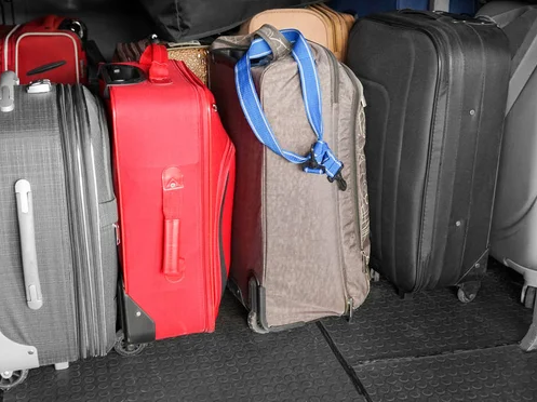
The black suitcase near column 430, row 143 — depth? 2.37 m
Along the viewing direction, how far away is the red suitcase near column 168, row 198? 2.24 m
In this picture, how far from the camera is the gray suitcase near column 41, row 224? 2.13 m
I need to know if the tan leather bag near column 309, row 25 is closer than 4 m to the camera. Yes
